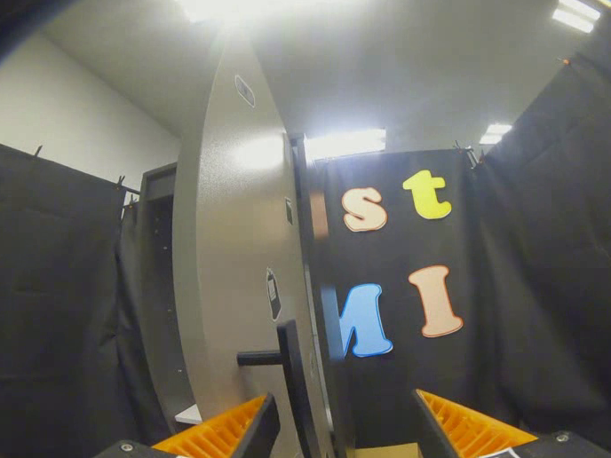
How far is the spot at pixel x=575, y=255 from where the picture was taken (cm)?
47.8 cm.
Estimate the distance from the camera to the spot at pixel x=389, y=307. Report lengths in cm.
91.6 cm.
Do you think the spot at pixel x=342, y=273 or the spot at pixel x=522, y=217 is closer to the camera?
The spot at pixel x=522, y=217.
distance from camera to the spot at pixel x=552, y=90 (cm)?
49.5 cm.
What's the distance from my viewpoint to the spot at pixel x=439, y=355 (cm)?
78.6 cm.
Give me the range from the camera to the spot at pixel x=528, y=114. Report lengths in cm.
61.9 cm.
